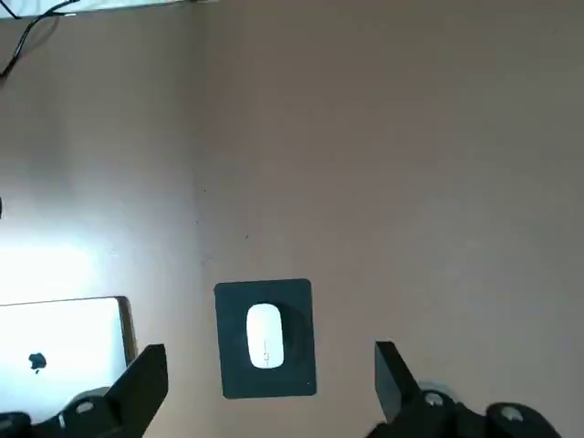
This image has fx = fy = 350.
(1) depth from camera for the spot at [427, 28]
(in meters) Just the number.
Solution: 0.551
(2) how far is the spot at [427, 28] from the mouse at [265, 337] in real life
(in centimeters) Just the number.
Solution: 55.7
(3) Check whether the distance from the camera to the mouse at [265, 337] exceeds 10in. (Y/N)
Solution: Y
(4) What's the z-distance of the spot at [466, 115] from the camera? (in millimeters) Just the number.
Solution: 562
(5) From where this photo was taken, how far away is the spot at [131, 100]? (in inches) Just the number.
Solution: 22.6
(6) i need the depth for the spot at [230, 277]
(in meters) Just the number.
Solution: 0.597
